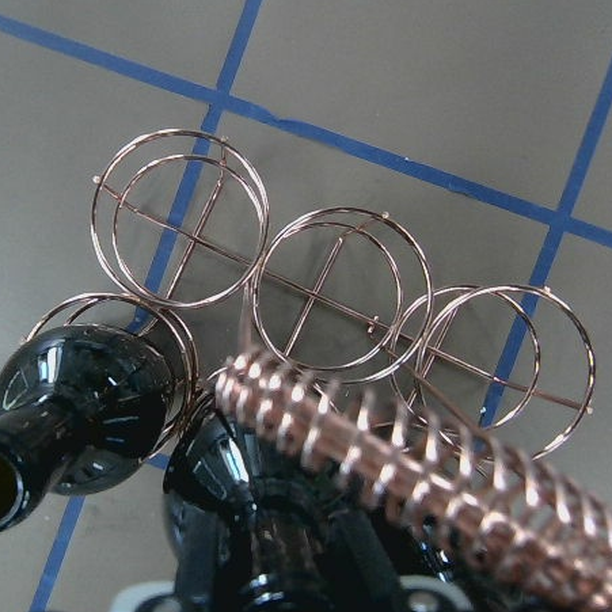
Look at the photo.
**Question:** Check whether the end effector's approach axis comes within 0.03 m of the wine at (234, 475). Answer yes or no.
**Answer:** yes

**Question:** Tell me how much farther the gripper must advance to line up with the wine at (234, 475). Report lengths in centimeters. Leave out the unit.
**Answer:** 3.7

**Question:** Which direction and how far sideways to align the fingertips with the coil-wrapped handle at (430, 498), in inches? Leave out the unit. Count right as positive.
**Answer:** +1.6

